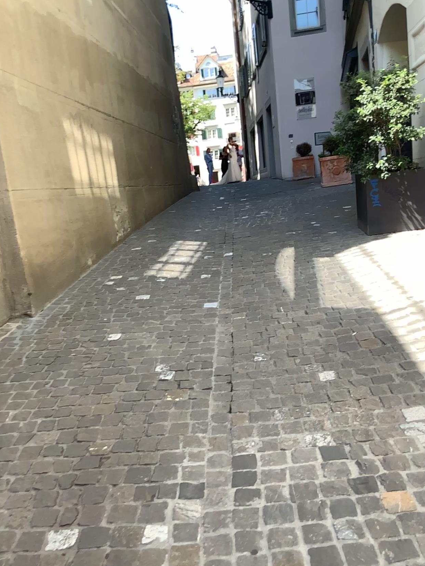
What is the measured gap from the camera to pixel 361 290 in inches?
155

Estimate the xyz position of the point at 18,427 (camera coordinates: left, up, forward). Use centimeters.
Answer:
(94, -70, 262)

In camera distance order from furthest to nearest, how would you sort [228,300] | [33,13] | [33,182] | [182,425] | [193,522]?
[33,13]
[33,182]
[228,300]
[182,425]
[193,522]

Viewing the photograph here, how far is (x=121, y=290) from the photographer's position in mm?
4726

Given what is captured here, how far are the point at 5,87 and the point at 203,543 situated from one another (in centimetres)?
368

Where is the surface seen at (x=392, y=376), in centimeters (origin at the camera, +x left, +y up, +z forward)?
(-89, -47, 269)

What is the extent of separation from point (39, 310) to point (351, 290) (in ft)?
7.98

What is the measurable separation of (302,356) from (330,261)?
1833 mm

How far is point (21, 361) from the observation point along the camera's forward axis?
3404 mm

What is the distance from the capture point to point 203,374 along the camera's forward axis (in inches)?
120

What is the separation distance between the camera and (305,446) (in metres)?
2.26

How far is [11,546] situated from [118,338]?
72.6 inches

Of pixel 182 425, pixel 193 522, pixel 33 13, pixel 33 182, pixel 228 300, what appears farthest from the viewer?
pixel 33 13

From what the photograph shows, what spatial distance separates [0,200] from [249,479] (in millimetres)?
2841

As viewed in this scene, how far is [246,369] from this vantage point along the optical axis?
3.04m

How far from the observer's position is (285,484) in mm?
2049

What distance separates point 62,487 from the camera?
2.16 metres

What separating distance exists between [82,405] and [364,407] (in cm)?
140

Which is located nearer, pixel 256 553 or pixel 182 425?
pixel 256 553

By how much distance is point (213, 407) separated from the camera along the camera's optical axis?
2.68m

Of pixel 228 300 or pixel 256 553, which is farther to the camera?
pixel 228 300

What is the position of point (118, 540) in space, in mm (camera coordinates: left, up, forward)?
(324, -891, 1867)

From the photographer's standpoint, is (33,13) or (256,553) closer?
(256,553)
